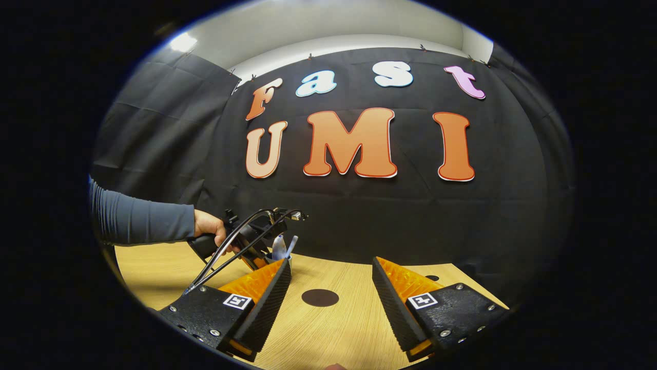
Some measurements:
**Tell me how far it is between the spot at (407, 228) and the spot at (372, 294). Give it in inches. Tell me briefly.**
Straight line: 11.2 in.

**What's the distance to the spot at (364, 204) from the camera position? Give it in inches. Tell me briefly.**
Close to 22.5 in.

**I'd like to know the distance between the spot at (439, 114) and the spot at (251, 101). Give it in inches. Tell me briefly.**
About 41.7 in, straight-line.

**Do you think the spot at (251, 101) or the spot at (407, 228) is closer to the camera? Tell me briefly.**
The spot at (407, 228) is nearer the lens.

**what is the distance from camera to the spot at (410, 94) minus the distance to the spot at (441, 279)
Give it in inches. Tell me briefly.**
Roughly 5.0 in.

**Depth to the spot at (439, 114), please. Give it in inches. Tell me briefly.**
The spot at (439, 114) sits about 18.3 in away.

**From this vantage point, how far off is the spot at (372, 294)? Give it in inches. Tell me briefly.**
Around 14.5 in.

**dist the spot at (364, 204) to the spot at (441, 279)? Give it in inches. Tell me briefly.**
They're about 17.1 in apart.

